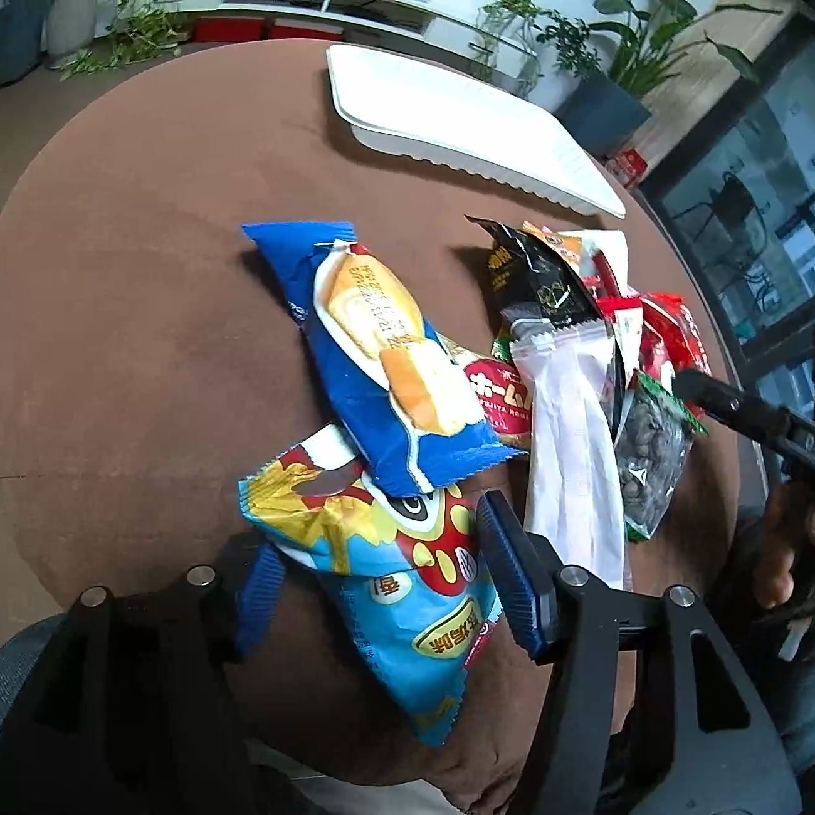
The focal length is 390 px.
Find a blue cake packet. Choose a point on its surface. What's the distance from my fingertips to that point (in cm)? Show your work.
Where the fingertips would meet: pixel (387, 501), depth ≈ 13.1 cm
Blue cake packet: pixel (407, 405), depth ≈ 11.1 cm
Forward = object depth − fingertip depth = 11.1 − 13.1 = -2.0 cm
Right of the fingertips ≈ 0.6 cm
Down from the fingertips ≈ -3.3 cm
Straight-line distance = √(forward² + right² + down²) = √((-2.0)² + 0.6² + (-3.3)²) = 3.9 cm
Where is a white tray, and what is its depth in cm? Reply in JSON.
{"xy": [404, 106], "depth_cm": 30.3}
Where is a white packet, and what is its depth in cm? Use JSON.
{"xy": [574, 491], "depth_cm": 13.3}
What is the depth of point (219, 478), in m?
0.127
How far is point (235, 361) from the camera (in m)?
0.147
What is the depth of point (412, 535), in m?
0.099
